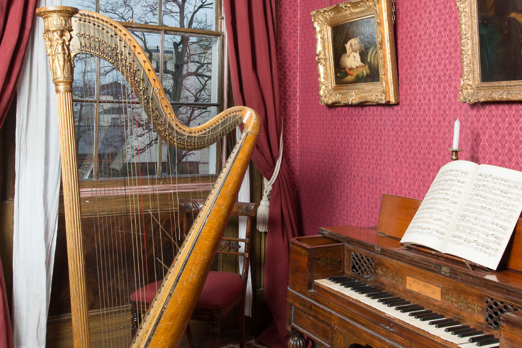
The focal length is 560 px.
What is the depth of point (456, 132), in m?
2.154
